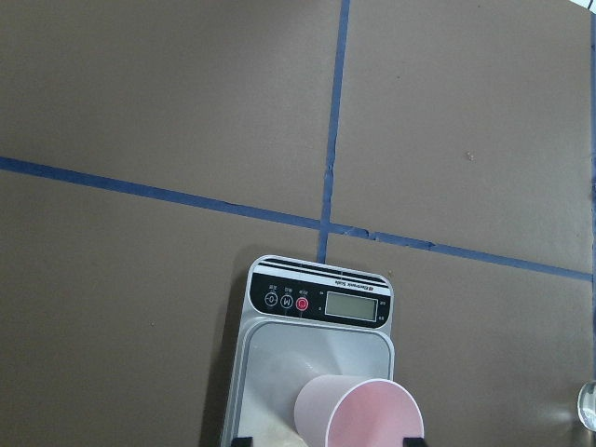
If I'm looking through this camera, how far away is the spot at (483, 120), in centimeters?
53.2 cm
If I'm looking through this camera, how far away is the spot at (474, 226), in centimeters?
50.4 cm
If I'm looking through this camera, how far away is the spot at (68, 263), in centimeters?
34.6 cm
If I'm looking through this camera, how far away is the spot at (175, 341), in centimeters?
36.7 cm
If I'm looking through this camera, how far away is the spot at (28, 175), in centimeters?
34.4 cm
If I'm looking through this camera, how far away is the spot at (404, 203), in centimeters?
47.2 cm
